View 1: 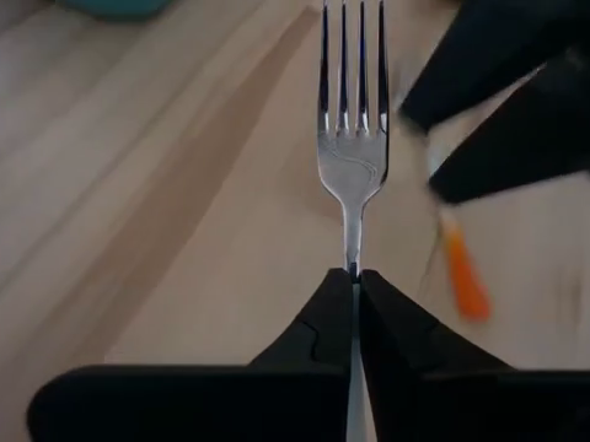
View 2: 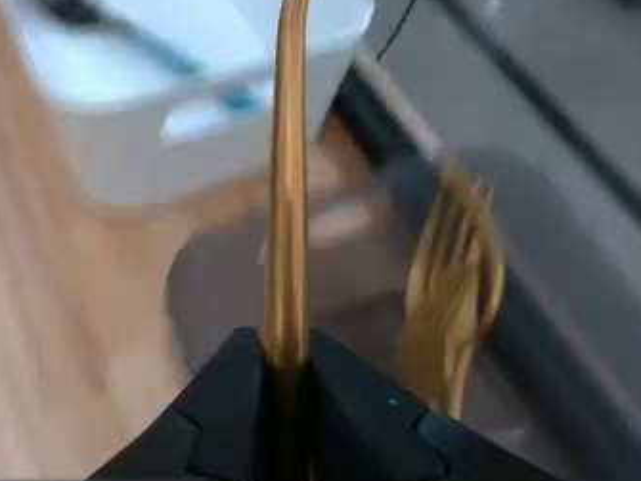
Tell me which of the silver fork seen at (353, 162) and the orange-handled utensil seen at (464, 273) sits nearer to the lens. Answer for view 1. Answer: silver fork
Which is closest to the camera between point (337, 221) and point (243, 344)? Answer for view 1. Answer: point (243, 344)
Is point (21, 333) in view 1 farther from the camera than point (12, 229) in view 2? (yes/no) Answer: no
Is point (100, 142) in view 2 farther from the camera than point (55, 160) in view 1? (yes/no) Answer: yes
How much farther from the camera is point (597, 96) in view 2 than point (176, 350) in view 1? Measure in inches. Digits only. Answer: 59
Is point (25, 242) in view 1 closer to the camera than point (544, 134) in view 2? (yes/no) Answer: yes
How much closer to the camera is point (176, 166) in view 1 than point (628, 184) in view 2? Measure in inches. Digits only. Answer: 52
